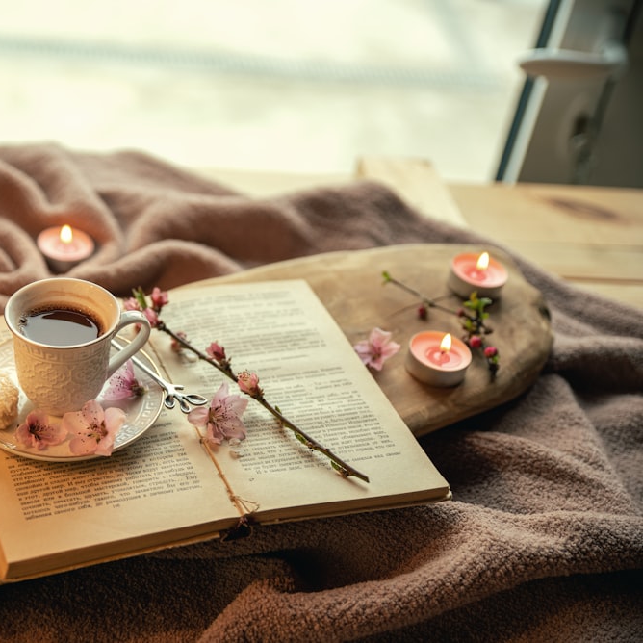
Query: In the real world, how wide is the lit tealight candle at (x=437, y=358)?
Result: approx. 1.4 in
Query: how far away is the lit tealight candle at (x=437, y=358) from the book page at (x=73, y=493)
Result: approx. 10.2 in
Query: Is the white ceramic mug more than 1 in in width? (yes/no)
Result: yes
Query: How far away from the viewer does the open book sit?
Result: approx. 28.8 in
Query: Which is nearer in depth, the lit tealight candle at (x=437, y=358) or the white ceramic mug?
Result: the white ceramic mug
